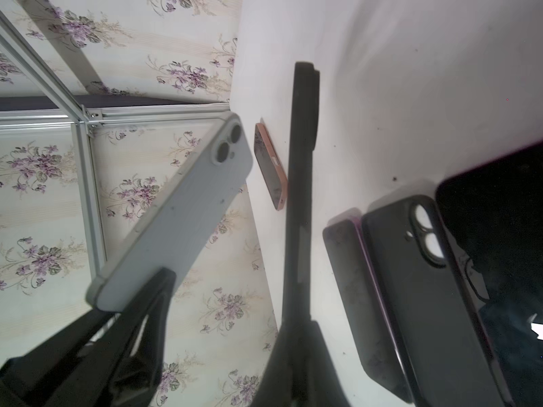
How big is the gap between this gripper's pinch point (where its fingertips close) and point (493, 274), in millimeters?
99

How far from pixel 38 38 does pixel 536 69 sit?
76.5 centimetres

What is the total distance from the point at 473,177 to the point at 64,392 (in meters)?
0.228

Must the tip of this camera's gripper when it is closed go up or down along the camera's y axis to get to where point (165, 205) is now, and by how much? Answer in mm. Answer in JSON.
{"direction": "up", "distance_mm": 49}

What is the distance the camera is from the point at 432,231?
0.134 meters

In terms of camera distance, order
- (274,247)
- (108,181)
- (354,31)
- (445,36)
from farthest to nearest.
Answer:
(108,181), (274,247), (354,31), (445,36)

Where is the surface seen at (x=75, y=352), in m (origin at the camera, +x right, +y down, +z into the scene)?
(-0.109, 0.078, 0.142)

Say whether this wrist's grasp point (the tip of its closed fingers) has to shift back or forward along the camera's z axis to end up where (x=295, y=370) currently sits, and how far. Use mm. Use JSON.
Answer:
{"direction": "back", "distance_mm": 25}

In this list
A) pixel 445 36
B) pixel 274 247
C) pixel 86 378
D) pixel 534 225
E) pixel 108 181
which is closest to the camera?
pixel 534 225

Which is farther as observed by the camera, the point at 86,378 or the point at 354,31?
the point at 354,31

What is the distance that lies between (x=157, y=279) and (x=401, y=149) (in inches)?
7.32

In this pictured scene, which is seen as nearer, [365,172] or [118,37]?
[365,172]

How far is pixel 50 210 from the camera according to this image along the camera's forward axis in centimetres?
62.4

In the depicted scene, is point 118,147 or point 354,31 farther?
point 118,147

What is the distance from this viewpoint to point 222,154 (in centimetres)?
17.8

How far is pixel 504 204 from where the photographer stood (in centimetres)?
9.1

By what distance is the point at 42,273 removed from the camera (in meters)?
0.599

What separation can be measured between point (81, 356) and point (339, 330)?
25.0cm

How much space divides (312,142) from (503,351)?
13.6cm

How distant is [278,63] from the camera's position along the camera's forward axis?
31.5 cm

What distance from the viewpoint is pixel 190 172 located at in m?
0.158

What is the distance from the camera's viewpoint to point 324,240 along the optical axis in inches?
10.13

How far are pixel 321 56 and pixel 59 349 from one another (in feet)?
0.908

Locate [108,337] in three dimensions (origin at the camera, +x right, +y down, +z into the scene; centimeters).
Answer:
(-9.3, 7.3, 14.4)

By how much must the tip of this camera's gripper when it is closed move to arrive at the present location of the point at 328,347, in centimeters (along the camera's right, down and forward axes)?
(7.3, 14.5, 23.1)

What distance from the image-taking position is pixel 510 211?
8.9 cm

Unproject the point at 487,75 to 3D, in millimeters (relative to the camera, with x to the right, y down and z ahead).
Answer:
(100, -55, 95)
